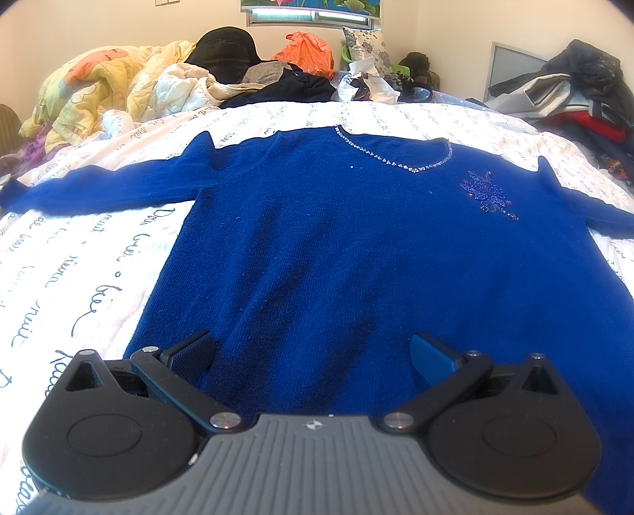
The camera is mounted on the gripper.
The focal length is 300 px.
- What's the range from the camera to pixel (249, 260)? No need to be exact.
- 19 cm
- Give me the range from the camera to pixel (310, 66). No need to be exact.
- 121 cm
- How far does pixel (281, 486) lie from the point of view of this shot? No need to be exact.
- 4 cm
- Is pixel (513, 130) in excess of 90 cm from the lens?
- no
